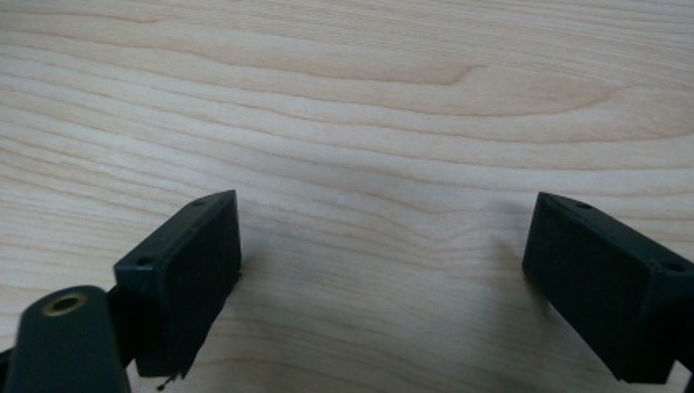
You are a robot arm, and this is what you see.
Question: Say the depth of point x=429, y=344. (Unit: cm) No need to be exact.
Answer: Around 9 cm.

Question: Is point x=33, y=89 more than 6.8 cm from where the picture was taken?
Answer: Yes.

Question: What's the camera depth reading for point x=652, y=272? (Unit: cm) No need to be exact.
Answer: Around 6 cm.

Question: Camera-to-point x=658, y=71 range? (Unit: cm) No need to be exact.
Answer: Around 14 cm.

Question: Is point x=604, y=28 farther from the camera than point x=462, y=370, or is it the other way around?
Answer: Point x=604, y=28.

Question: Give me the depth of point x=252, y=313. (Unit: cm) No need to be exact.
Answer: Around 10 cm.

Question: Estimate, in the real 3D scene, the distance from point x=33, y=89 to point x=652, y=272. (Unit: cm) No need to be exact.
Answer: Around 19 cm.

